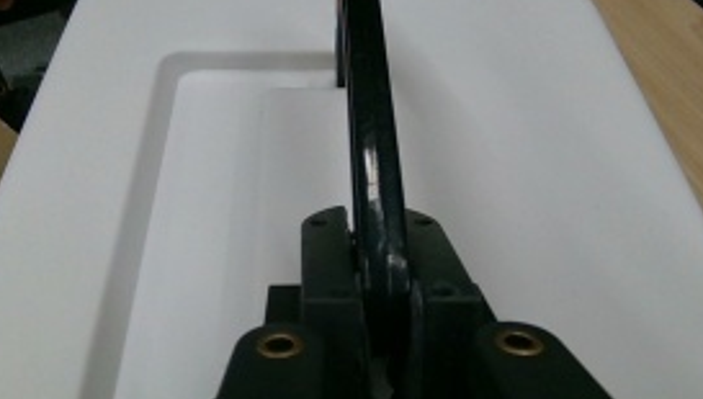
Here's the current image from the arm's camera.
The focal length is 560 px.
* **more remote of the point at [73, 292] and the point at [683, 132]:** The point at [683, 132].
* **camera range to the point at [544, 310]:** 13.4 cm.
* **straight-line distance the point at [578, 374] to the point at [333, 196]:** 10.0 cm.
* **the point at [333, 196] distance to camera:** 15.8 cm.
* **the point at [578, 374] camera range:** 6.5 cm.
